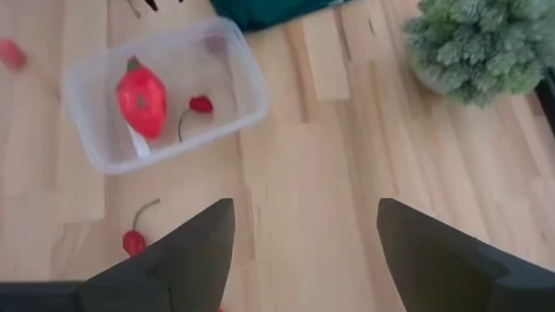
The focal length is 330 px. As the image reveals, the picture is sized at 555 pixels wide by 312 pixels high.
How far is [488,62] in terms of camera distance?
0.959ft

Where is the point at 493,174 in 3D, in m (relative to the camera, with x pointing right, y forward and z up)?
(0.253, 0.382, -0.021)

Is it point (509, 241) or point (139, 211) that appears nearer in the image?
point (139, 211)

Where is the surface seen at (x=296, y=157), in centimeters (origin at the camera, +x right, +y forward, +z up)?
(2.0, 36.0, -0.1)

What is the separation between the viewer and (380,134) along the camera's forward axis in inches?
14.94

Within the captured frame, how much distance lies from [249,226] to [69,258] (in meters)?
0.169

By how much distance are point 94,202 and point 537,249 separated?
47.9cm

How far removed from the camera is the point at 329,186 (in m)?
0.355

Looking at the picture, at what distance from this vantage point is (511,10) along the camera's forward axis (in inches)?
11.43

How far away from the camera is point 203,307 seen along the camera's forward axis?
7.5 centimetres

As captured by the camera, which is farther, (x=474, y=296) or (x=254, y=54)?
(x=254, y=54)

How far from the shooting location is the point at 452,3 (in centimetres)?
30.2

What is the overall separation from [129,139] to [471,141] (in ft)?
1.278

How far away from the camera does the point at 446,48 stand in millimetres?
302

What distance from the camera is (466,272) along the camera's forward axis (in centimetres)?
6.5

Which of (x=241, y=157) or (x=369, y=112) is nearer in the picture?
(x=241, y=157)

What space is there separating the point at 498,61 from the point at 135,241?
36.0 centimetres

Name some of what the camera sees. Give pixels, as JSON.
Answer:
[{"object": "tupperware", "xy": [166, 88]}]
